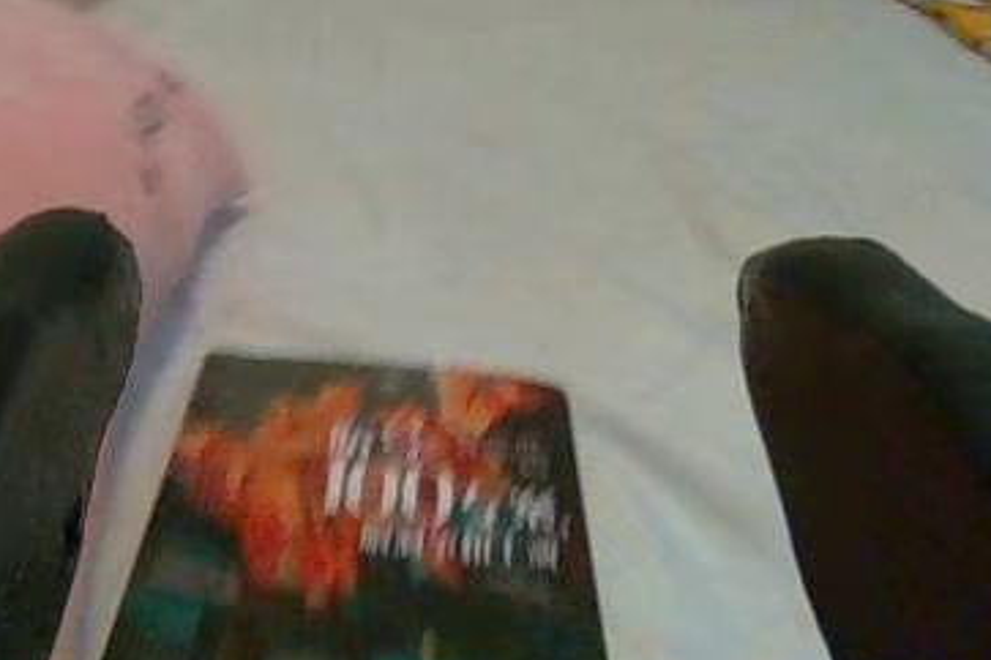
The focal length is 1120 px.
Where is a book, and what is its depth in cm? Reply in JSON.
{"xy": [364, 606], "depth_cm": 34.1}
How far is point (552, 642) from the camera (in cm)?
33.5
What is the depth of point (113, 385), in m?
0.101
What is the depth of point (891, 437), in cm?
7.6
